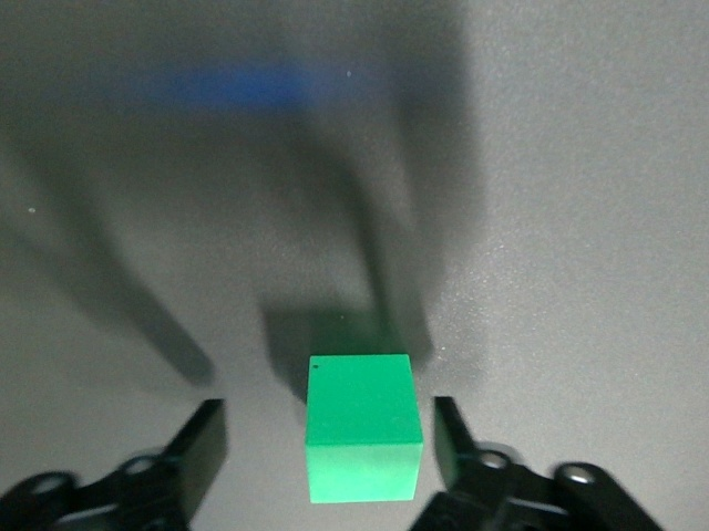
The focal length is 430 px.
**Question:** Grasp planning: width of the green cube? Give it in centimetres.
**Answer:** 3.3 cm.

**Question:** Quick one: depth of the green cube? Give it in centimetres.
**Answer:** 12.6 cm.

